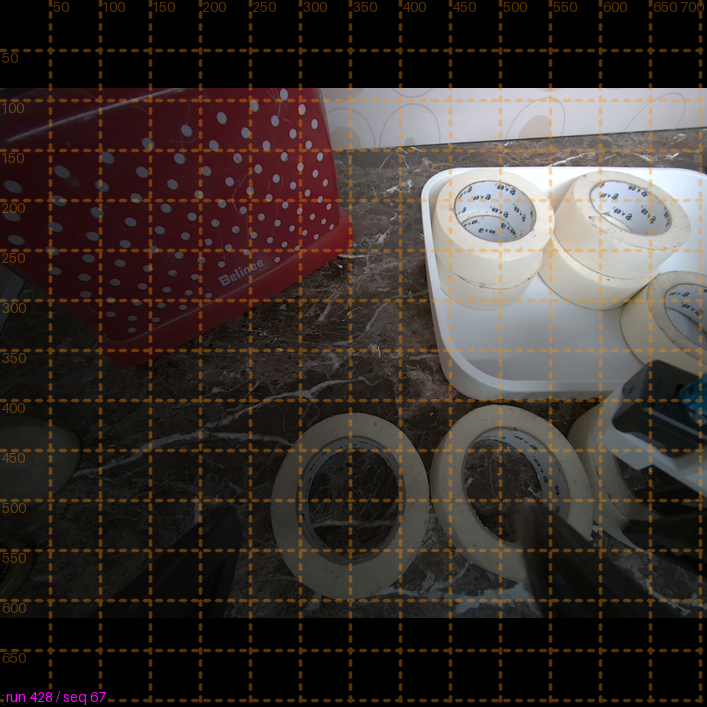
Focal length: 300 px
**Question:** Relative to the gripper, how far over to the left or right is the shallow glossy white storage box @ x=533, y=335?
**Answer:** 166 mm right

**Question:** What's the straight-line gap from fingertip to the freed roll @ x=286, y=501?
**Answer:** 147 mm

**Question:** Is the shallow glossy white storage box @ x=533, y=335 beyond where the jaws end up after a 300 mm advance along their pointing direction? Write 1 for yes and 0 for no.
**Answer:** 0

